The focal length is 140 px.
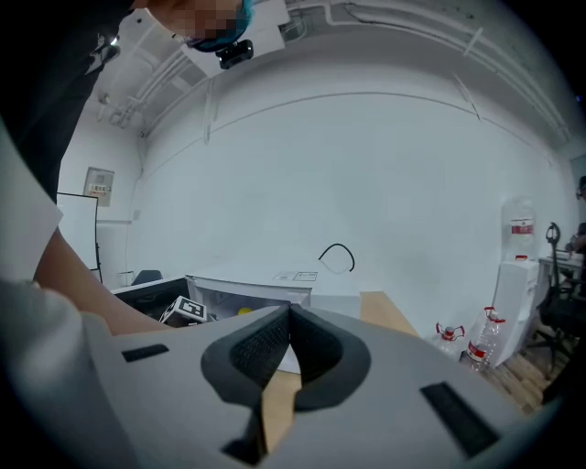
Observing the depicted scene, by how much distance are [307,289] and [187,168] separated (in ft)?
4.954

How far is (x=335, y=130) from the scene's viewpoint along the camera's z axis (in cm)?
71.1

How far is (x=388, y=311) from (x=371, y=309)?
0.072 metres

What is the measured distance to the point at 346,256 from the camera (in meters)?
0.709

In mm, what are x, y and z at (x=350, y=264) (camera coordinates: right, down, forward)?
(311, 162, 703)

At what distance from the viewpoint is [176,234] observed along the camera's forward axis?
1.088 m

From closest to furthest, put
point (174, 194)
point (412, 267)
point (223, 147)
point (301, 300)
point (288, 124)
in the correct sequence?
1. point (301, 300)
2. point (412, 267)
3. point (288, 124)
4. point (223, 147)
5. point (174, 194)

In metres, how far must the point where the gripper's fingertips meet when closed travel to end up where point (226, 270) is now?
0.323

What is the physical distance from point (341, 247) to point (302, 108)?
3.178 ft

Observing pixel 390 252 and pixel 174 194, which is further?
pixel 174 194

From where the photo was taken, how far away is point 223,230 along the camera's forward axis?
92.0cm

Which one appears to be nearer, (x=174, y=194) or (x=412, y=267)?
(x=412, y=267)

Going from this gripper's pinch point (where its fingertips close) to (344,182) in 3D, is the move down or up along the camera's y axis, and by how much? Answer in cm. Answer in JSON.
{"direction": "up", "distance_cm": 33.7}

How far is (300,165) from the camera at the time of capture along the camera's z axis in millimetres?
771

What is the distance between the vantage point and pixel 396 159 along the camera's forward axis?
62.1 centimetres

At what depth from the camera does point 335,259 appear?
725 mm

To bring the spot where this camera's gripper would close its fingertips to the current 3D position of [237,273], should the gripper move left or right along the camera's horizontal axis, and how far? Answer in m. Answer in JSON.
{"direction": "left", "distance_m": 0.135}

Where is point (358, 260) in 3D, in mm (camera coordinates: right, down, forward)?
(354, 142, 693)

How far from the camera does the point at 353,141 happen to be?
685 mm

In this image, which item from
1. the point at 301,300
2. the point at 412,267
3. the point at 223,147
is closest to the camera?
the point at 301,300

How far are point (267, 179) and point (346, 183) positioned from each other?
0.472 m

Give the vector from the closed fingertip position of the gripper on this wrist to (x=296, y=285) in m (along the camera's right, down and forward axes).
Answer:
(0.014, 0.038, 0.132)

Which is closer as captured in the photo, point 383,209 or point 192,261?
point 383,209

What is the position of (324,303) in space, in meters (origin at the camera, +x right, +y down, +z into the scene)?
(0.048, 0.104, 0.191)

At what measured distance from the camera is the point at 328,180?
0.731 metres

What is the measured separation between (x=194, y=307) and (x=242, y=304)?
0.305 m

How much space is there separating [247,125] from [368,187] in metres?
0.976
